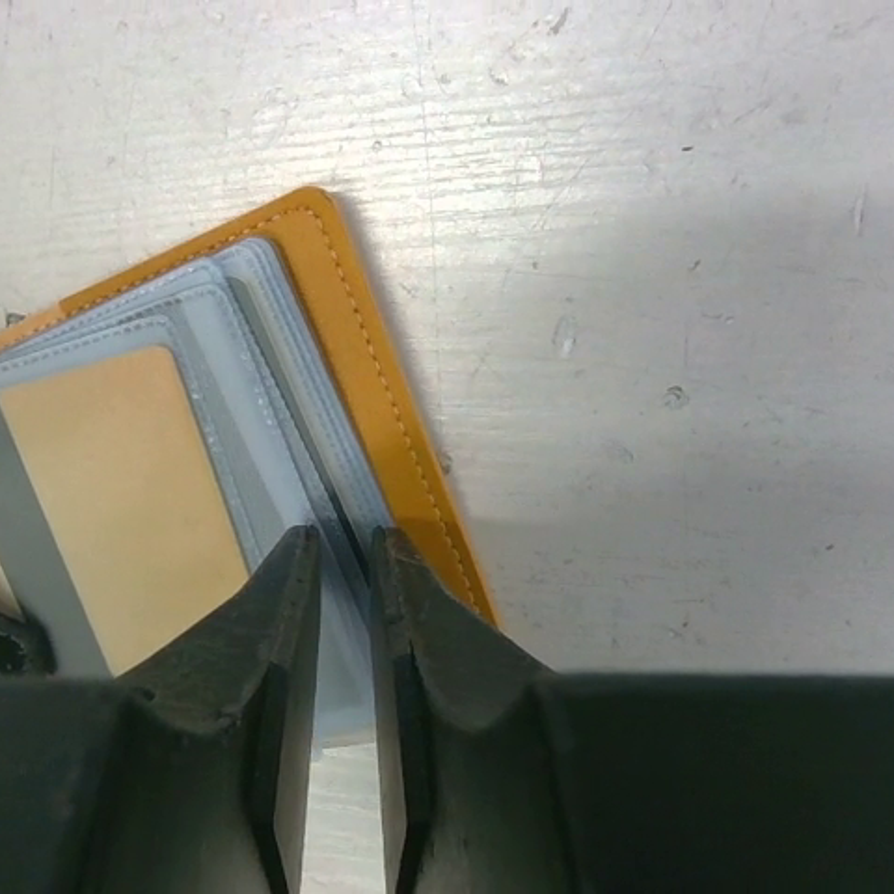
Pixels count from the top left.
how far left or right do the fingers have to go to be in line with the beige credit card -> 5.4 cm left
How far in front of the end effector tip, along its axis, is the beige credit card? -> around 1.7 cm
